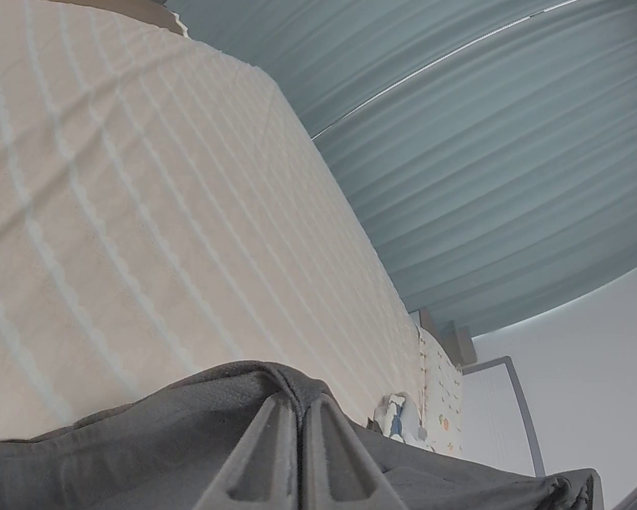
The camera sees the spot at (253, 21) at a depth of 135 cm.
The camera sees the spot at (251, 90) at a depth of 88 cm.
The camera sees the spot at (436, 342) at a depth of 136 cm.
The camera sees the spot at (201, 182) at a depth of 47 cm.
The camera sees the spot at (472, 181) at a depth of 139 cm.
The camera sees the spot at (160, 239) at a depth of 35 cm.
